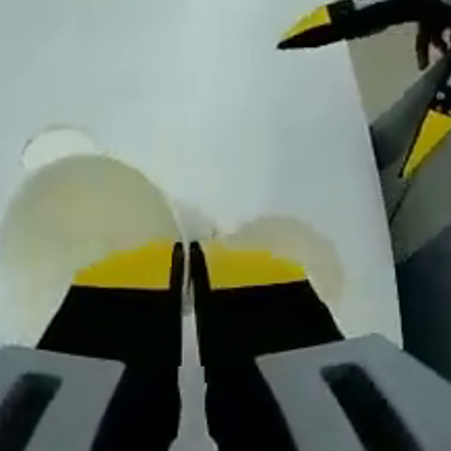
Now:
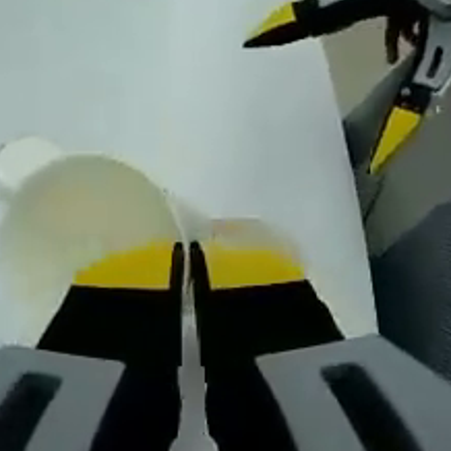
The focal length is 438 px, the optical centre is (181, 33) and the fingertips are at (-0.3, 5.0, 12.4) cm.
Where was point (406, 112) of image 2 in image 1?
[440, 116]
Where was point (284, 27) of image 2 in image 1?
[318, 30]
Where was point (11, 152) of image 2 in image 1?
[39, 145]
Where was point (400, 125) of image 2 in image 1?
[434, 129]
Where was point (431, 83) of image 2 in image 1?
out of view
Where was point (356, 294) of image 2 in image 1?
[381, 299]
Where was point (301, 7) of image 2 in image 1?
[335, 9]
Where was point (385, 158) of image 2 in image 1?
[420, 161]
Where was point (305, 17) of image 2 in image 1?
[339, 20]
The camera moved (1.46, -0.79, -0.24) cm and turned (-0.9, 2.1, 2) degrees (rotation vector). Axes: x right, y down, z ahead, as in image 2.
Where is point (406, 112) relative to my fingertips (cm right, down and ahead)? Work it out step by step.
Match in image 1: (440, 116)
Lens distortion: too large to triangulate
Estimated depth: about 26.9 cm
Right of the camera: about 15.5 cm
Down from the camera: about 5.4 cm
From the fingertips = (right, down, depth) - fingertips = (15.5, 5.4, 26.9) - (-0.3, 5.0, 12.4) = (15.8, 0.4, 14.5) cm
Between the fingers? no
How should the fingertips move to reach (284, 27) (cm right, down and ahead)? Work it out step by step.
Match in image 1: (318, 30)
Lens distortion: too large to triangulate
Estimated depth: about 34.7 cm
Right of the camera = (x - centre x) * depth / focal length = (284 - 181) * 34.7 / 438 = 8.2 cm
Down from the camera = (y - centre y) * depth / focal length = (27 - 33) * 34.7 / 438 = -0.5 cm
From the fingertips = (right, down, depth) - fingertips = (8.2, -0.5, 34.7) - (-0.3, 5.0, 12.4) = (8.5, -5.5, 22.3) cm
Between the fingers? no
